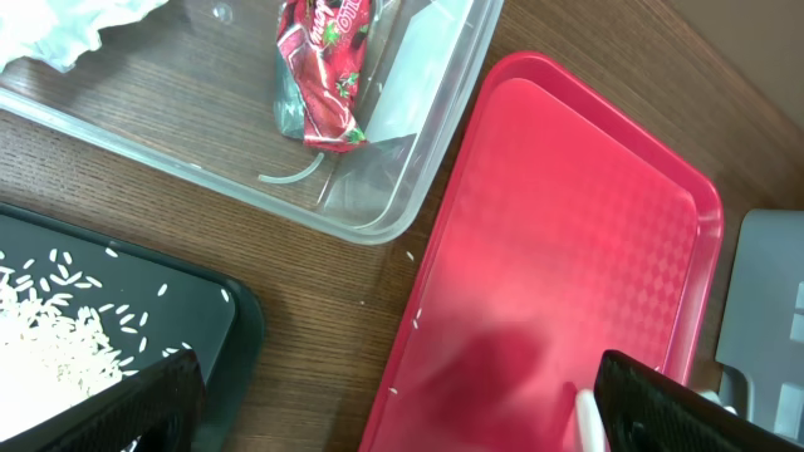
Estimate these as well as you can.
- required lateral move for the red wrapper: left
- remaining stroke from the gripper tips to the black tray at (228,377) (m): 0.084
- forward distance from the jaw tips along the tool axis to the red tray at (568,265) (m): 0.201
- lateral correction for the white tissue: left
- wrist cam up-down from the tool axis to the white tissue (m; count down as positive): -0.073
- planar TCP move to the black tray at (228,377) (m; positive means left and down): [+0.090, +0.091]
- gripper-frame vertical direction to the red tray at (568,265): down
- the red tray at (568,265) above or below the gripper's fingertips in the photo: above
